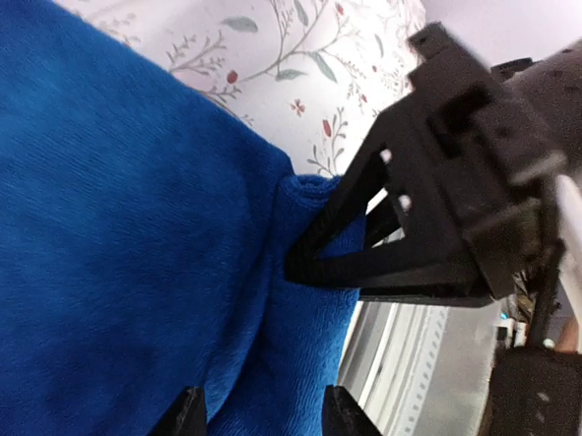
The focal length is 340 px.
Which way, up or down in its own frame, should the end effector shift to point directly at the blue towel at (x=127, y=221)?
Up

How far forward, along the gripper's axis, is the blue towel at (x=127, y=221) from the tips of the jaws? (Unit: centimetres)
3.3 cm

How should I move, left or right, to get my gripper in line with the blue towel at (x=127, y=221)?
Left

